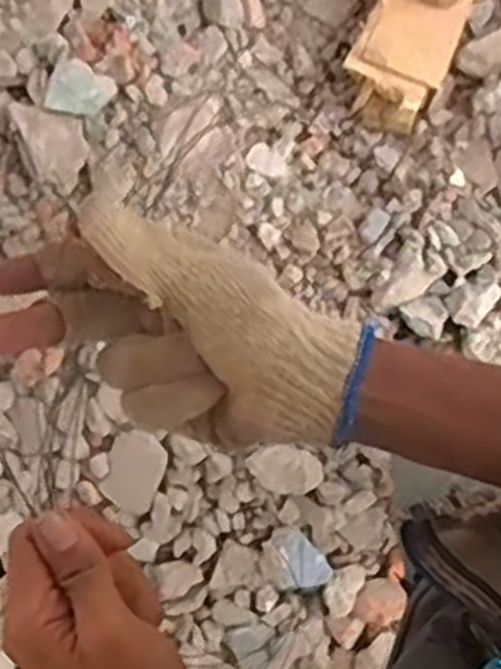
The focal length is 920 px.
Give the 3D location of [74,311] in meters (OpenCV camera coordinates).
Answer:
(-0.079, -0.010, 0.429)

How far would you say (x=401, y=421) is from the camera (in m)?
0.403

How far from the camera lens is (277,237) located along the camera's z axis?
119.2cm

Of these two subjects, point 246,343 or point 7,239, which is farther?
point 7,239

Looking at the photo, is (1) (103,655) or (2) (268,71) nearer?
(1) (103,655)

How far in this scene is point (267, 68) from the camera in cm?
120.7

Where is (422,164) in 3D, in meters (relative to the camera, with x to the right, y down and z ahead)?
(0.217, -0.212, 1.171)

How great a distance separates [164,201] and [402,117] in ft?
1.035

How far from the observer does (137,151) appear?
117.5 centimetres

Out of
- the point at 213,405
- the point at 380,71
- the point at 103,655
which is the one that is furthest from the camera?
the point at 380,71

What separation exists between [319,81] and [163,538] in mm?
630

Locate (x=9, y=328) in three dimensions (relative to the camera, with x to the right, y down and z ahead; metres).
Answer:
(-0.106, -0.002, 0.422)

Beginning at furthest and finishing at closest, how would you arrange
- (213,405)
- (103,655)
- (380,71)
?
1. (380,71)
2. (213,405)
3. (103,655)

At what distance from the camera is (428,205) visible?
45.05 inches

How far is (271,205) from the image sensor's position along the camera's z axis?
1.191m

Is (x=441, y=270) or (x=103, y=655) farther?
(x=441, y=270)

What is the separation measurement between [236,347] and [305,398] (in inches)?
1.55

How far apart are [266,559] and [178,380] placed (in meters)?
0.868

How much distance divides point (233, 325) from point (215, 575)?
2.980 feet

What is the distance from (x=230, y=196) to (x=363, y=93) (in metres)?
0.205

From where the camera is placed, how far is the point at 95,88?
3.750ft

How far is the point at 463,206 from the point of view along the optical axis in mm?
1127

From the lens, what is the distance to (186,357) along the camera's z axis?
0.413m
